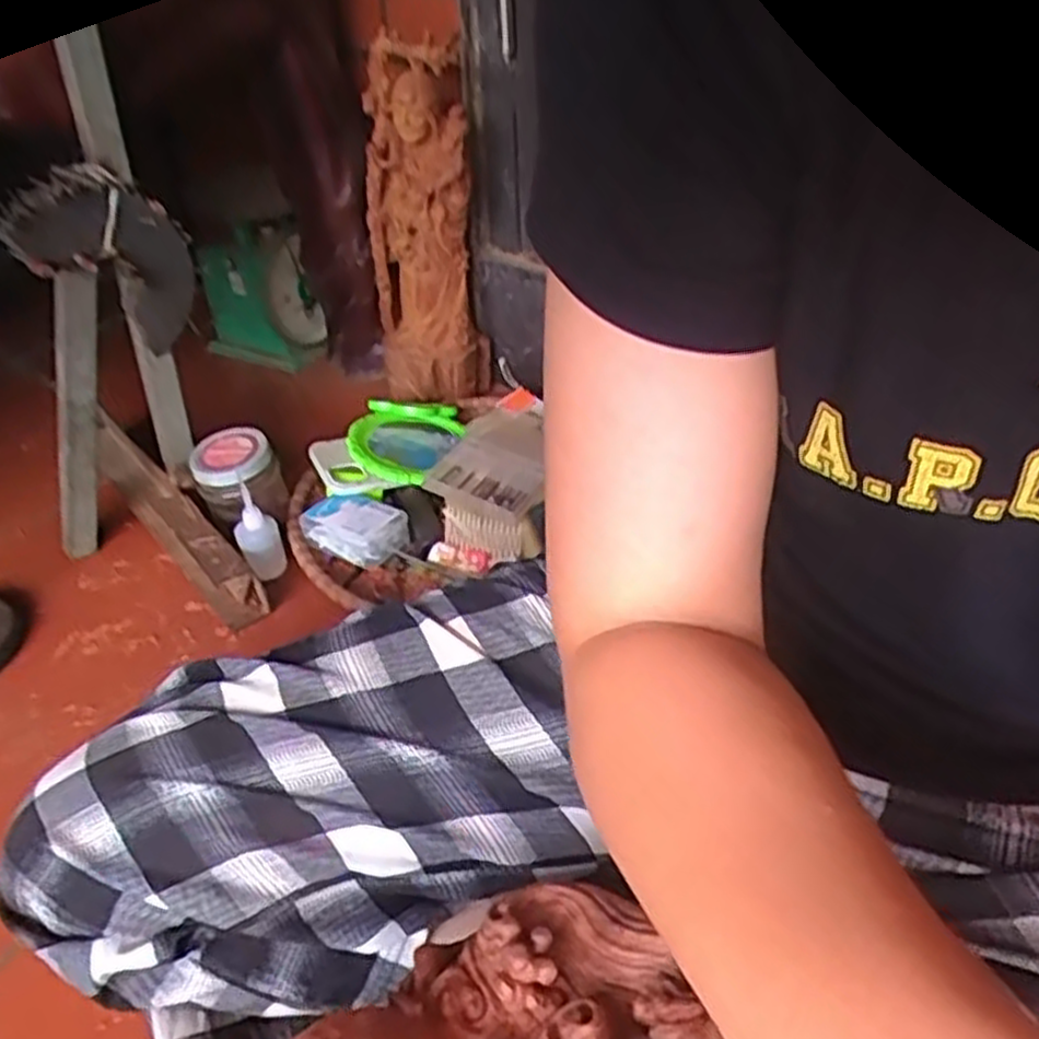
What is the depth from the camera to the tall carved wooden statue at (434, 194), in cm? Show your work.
Edges: (402, 40), (436, 402)
True size across the view ≈ 35.5 cm
Size in the image = √((436 - 402)² + (402 - 40)²) = 364 px
Focal length ≈ 870 px
Distance = focal length · true size / size in the image = 870 · 35.5 / 364 = 84.8 cm
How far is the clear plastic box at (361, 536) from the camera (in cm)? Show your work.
Edges: (306, 509), (408, 550)
True size across the view ≈ 9.7 cm
Size in the image = √((408 - 306)² + (550 - 509)²) = 110 px
Distance = focal length · true size / size in the image = 870 · 9.7 / 110 = 76.7 cm
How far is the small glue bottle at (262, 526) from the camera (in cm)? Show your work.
Edges: (241, 480), (269, 581)
True size across the view ≈ 9.1 cm
Size in the image = √((269 - 241)² + (581 - 480)²) = 105 px
Distance = focal length · true size / size in the image = 870 · 9.1 / 105 = 75.4 cm
